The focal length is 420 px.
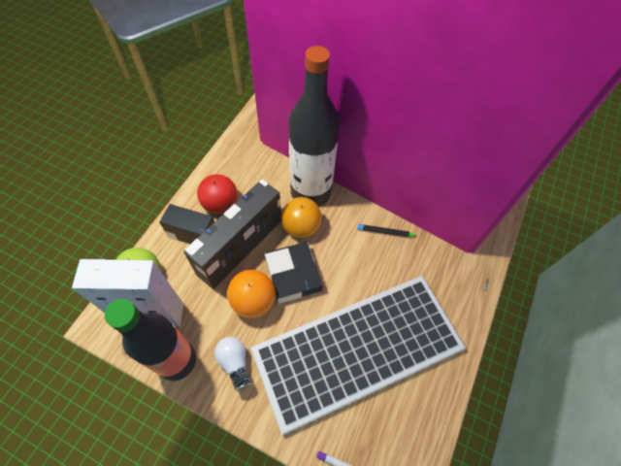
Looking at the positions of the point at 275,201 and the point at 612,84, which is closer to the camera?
the point at 612,84

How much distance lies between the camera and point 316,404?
23.48 inches

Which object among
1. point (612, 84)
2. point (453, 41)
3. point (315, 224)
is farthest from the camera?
point (315, 224)

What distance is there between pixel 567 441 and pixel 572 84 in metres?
0.862

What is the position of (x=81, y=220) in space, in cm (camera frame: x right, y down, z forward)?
(-87.2, -4.6, 161.1)

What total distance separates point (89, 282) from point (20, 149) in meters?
1.612

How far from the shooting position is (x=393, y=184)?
0.705m

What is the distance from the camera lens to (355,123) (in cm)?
64.3

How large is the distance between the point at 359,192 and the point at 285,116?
0.190 m

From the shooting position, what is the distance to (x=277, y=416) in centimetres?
59.1

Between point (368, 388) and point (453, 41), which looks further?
point (368, 388)

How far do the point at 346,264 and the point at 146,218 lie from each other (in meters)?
1.145

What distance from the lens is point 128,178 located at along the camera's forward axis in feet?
5.611

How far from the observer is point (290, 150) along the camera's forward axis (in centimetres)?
66.6

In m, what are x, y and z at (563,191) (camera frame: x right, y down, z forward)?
(1.039, -0.169, 1.736)

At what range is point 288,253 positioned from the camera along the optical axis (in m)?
0.697

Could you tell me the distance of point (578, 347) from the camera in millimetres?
1070
